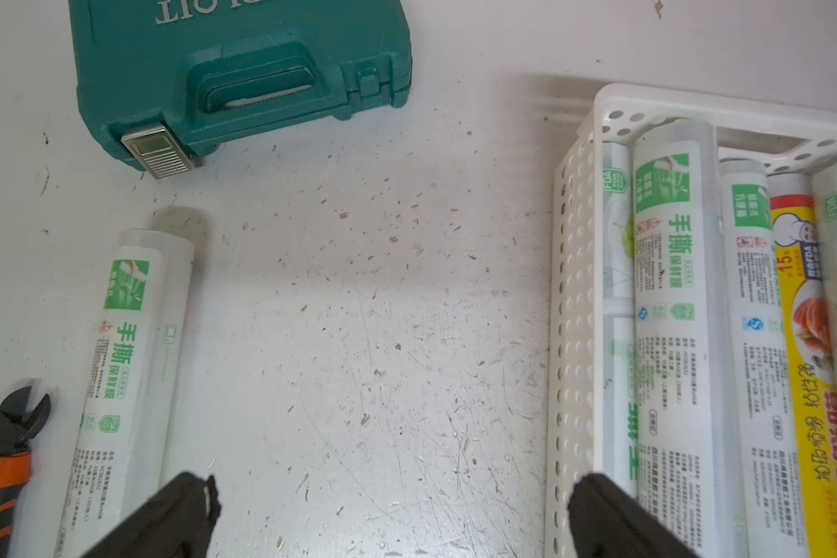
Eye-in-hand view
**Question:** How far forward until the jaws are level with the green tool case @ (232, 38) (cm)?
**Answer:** Something like 26.0 cm.

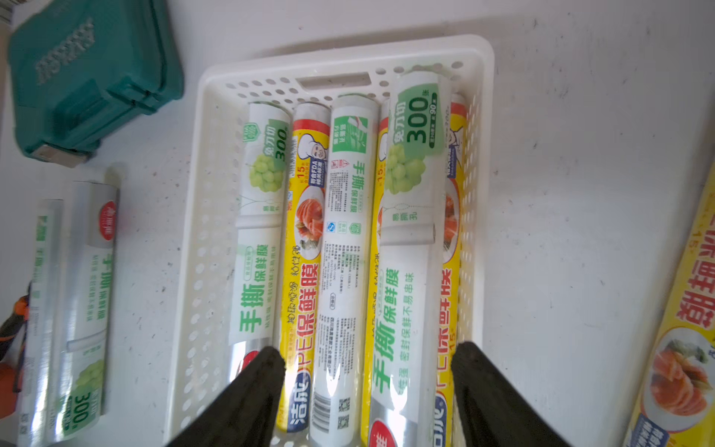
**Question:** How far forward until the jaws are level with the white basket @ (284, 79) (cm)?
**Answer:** Something like 19.5 cm.

